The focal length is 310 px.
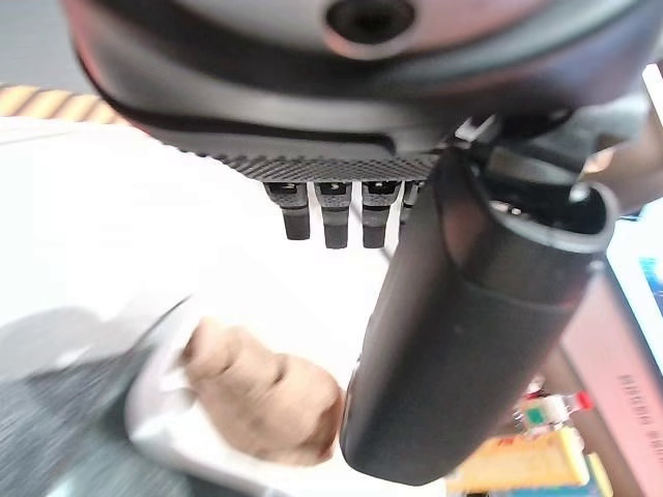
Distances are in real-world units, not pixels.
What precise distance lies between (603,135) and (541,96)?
0.018 m

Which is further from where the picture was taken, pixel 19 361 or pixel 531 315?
pixel 19 361

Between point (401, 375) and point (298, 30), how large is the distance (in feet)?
0.253

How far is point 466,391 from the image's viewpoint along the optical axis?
0.260 feet

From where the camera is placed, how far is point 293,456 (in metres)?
0.293

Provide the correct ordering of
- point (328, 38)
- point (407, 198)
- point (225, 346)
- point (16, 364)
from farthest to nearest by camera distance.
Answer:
point (16, 364) > point (225, 346) > point (407, 198) > point (328, 38)

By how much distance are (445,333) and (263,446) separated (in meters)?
0.276

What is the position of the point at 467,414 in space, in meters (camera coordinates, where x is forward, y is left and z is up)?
(0.083, -0.031, -0.040)

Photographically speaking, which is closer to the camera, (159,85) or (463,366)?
(159,85)

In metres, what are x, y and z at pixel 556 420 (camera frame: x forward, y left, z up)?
(0.484, -0.320, -0.245)

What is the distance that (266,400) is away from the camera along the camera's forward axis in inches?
10.84

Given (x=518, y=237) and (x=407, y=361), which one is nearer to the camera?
(x=518, y=237)

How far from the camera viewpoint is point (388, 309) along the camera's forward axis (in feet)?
0.280

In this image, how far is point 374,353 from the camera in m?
0.091

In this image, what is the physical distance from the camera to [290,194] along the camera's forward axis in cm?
13.2

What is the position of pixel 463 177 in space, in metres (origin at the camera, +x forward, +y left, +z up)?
(0.062, -0.023, 0.016)

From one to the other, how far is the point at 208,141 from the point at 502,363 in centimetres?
8.0

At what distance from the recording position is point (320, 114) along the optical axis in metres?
0.054

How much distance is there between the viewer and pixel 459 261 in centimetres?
6.4

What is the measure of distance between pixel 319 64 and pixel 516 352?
6.9 centimetres

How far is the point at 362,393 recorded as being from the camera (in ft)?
0.319

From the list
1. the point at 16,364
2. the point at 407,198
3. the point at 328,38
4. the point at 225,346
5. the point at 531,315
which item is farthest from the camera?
the point at 16,364
